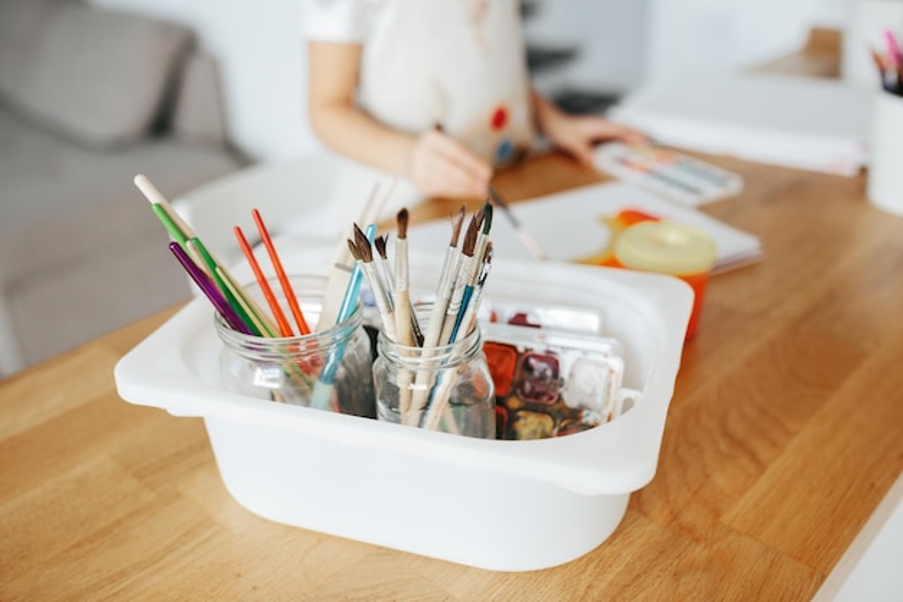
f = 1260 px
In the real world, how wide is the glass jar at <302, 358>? About 88 mm, judging by the image.
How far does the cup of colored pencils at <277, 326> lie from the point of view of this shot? About 732 mm.
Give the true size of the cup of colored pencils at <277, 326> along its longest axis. 186 mm, roughly.
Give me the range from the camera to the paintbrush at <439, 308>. The depth is 672 mm.
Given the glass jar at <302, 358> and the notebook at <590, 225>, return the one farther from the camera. My answer is the notebook.
